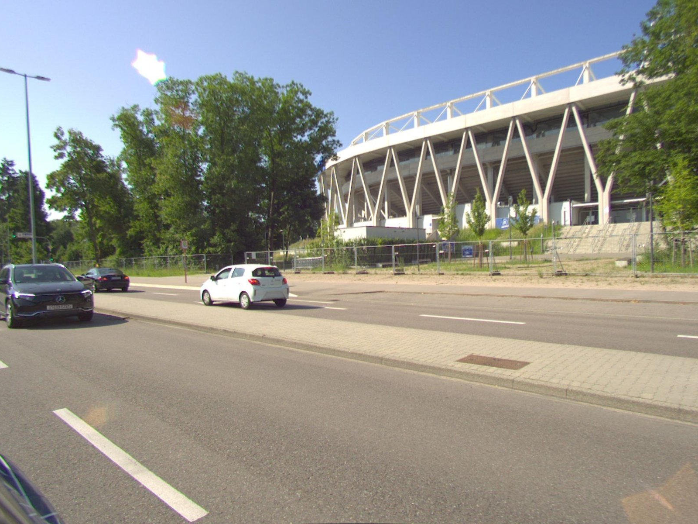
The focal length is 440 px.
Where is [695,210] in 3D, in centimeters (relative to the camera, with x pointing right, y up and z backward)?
(1967, 281, -2425)

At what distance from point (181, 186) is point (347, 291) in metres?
37.1

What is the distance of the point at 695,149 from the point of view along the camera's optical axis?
31.4 m

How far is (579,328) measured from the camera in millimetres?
9574

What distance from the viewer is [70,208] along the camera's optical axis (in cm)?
5888

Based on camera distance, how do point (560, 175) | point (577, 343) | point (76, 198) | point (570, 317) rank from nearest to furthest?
point (577, 343) < point (570, 317) < point (76, 198) < point (560, 175)

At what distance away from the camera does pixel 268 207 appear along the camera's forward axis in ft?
214

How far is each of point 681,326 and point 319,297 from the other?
13.9 m

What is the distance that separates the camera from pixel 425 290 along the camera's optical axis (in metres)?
19.9

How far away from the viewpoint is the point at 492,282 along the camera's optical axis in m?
21.2

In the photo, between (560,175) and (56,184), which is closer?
(56,184)

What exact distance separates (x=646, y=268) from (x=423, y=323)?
1831cm

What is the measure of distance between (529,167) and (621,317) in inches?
2307

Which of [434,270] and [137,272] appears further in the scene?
[137,272]

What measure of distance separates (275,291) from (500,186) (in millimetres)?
61981

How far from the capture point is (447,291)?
18738 millimetres

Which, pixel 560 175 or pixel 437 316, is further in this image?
pixel 560 175

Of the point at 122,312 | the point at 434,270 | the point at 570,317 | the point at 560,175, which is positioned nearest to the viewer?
the point at 570,317

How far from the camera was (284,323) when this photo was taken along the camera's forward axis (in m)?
10.2

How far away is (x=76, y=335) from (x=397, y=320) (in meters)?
7.53

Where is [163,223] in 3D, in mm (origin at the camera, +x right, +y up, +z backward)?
(-22358, 4549, -53132)

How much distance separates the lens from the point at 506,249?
5560 cm

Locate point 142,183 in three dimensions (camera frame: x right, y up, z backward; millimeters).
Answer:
(-26841, 9924, -57164)
